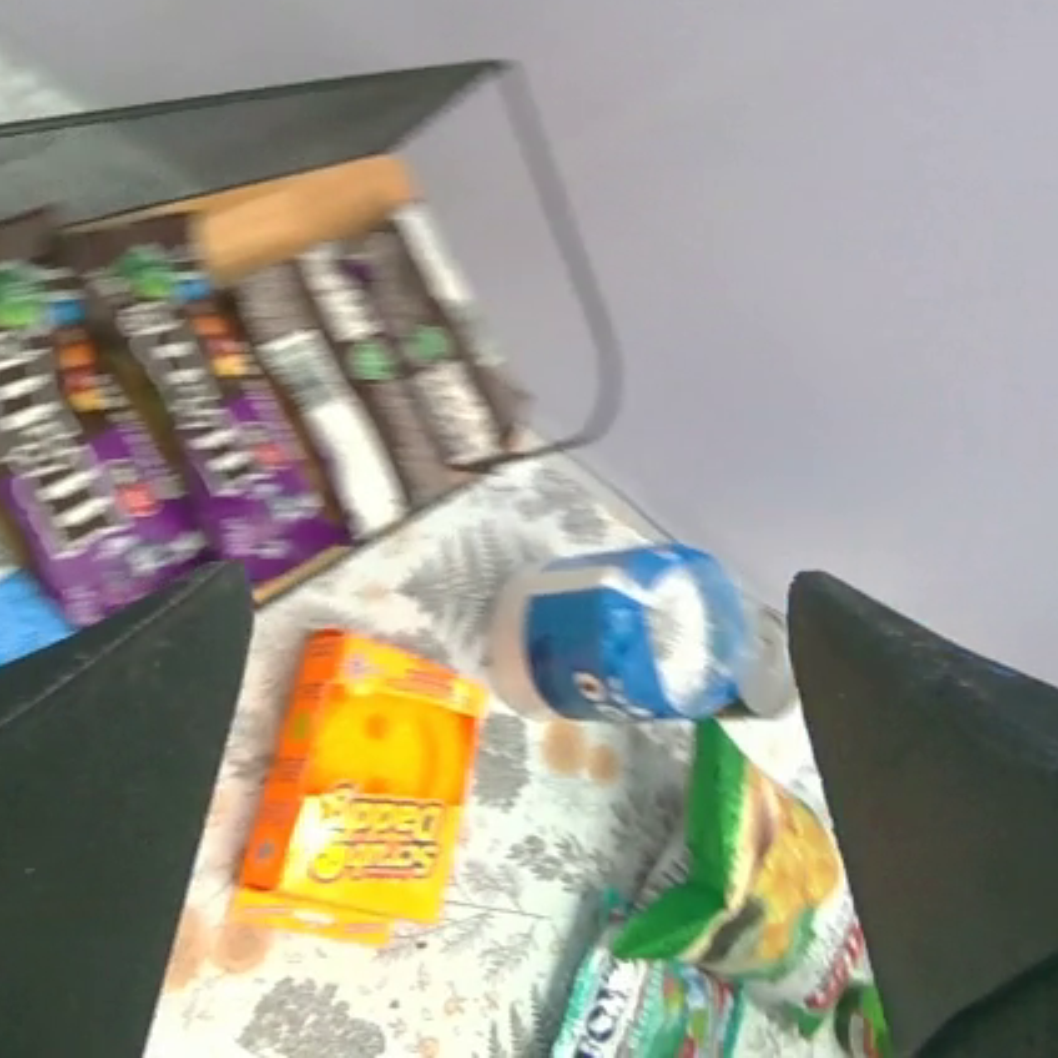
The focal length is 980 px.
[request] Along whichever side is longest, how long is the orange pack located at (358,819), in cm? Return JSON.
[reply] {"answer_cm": 16.0}
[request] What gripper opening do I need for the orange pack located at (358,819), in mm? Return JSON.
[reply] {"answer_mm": 111}
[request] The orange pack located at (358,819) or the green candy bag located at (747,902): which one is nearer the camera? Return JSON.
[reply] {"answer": "orange pack"}
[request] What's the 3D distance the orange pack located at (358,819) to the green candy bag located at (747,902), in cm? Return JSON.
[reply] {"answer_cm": 27.2}
